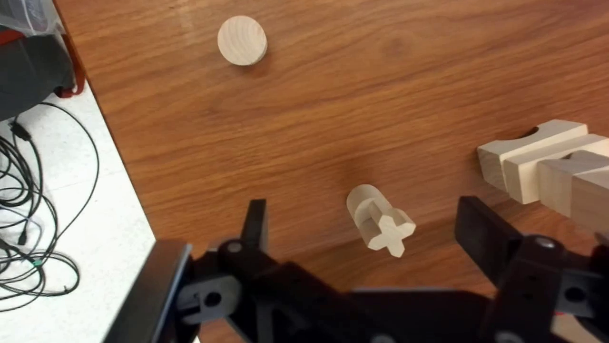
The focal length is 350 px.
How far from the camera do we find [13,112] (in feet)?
2.76

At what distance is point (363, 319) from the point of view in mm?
74

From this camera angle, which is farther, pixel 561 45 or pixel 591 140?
pixel 561 45

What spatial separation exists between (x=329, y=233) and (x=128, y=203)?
957mm

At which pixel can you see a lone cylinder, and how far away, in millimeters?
[242,40], 209 millimeters

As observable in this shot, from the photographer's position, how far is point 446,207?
0.28 metres

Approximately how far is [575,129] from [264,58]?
0.22 metres

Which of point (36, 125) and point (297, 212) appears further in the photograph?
point (36, 125)

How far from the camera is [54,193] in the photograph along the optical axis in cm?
104.6

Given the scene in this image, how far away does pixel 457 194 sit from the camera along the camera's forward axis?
0.907 ft

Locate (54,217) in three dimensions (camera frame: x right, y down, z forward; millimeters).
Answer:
(-763, 139, 1065)

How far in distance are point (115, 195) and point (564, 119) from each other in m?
1.10

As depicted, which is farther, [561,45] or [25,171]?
[25,171]

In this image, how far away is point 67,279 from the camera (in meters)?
1.12

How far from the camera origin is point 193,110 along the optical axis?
25.1cm

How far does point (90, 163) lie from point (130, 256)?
0.32m

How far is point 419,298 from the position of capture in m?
0.09

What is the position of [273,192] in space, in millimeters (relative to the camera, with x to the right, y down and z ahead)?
(-24, 16, 270)
